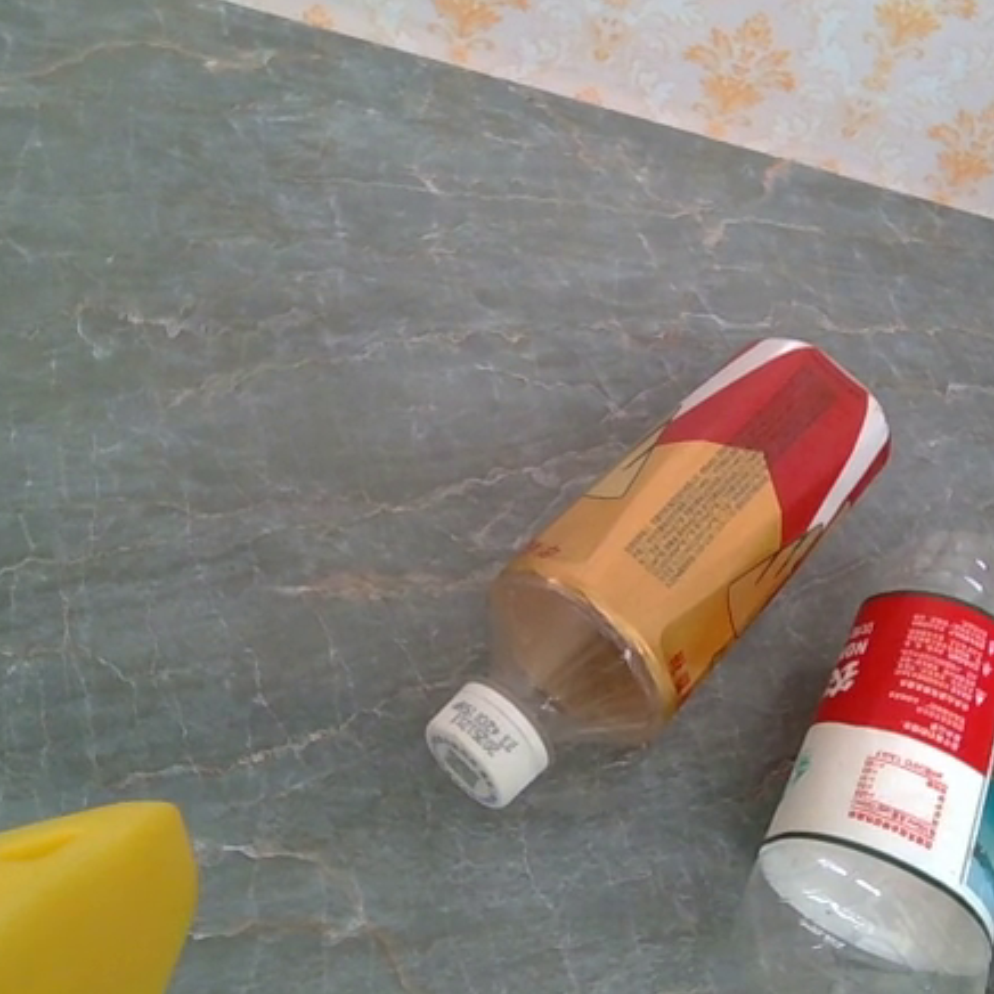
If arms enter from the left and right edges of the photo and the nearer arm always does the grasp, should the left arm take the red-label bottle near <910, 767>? No
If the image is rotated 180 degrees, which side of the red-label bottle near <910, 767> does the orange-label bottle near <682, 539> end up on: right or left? Right
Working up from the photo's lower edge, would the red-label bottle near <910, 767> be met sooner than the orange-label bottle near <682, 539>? Yes
